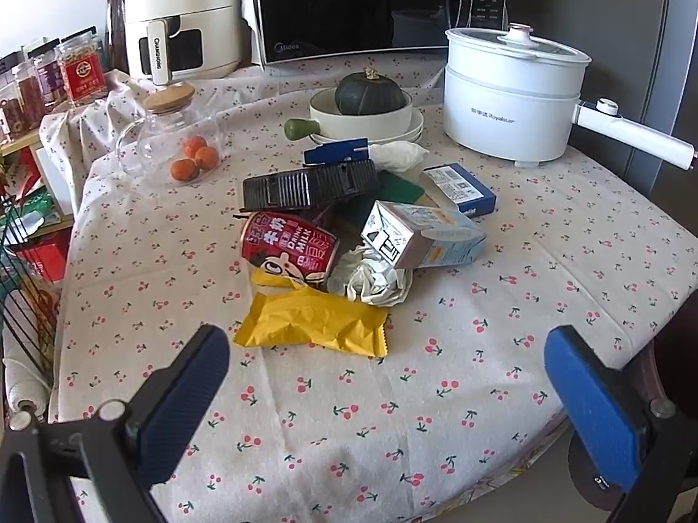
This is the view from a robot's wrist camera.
Operator: Up or down in the image: which way must the blue box at (471, 198) move to reach the yellow wrapper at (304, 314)?
Robot: Down
Operator: The yellow wrapper is the destination. Which way should the white electric pot at (512, 104) be pushed: left or right?
Robot: Left
Operator: In this wrist-camera shot, is the blue box at (471, 198) to the right or the left of the yellow wrapper?
Robot: Right
Operator: In the wrist camera image, which vertical direction is the yellow wrapper from the white electric pot at (512, 104)? Reply with down or up.
Robot: Down
Operator: In the frame, is the squash to the right or to the left of the blue box at (471, 198)?
Robot: Left
Operator: When the yellow wrapper is moved over to the squash, does it end up farther from the camera or closer to it?
Robot: Farther
Operator: With respect to the camera, is the yellow wrapper moved farther or closer when it's brought to the blue box at (471, 198)?
Robot: Farther
